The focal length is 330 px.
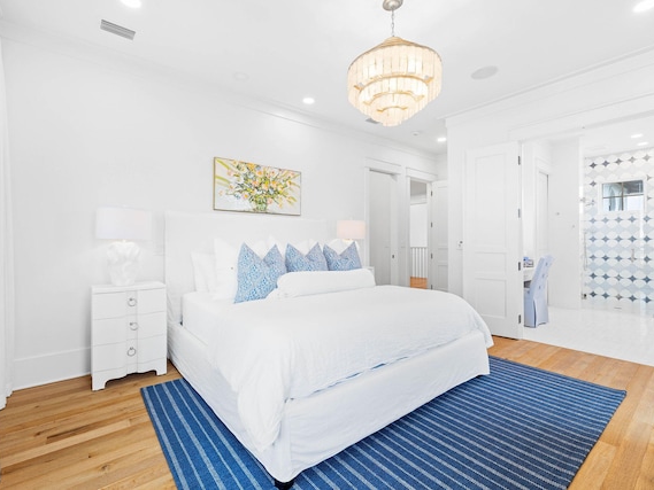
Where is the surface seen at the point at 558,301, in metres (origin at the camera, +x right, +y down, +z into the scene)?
(3.92, 0.96, 5.66)

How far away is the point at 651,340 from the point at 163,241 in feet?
17.4

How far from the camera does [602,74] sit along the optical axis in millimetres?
3162

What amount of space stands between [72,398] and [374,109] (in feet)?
9.84

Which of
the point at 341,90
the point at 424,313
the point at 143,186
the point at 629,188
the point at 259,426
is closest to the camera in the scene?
the point at 259,426

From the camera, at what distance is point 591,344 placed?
3.59 metres

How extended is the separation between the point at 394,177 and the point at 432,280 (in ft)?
7.21

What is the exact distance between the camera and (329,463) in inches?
65.1

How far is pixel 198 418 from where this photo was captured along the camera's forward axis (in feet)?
6.71

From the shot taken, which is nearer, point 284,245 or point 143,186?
point 143,186

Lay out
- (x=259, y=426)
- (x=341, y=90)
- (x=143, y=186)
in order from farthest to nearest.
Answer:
(x=341, y=90) → (x=143, y=186) → (x=259, y=426)

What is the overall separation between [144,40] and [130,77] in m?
0.42

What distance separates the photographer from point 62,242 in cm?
261

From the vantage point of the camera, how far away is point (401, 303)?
2243mm

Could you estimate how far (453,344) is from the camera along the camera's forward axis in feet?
7.88

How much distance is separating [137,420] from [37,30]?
302 centimetres

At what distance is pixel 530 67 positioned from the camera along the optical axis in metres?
3.17

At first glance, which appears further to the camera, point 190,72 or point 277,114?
point 277,114

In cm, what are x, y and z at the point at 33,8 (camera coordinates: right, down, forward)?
(-210, -169, 228)

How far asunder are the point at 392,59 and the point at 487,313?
10.7 feet

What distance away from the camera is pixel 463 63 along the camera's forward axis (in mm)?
3098

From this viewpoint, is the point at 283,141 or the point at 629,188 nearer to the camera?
the point at 283,141

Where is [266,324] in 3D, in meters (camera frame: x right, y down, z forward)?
(-0.32, 0.42, 1.71)
